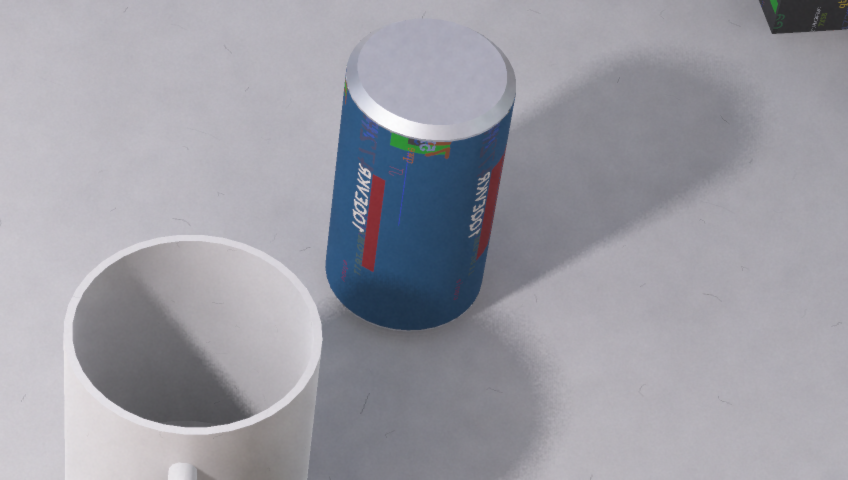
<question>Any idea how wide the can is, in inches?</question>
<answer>2.5 in</answer>
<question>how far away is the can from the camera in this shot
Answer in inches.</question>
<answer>38.0 in</answer>
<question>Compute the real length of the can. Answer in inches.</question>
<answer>5.2 in</answer>
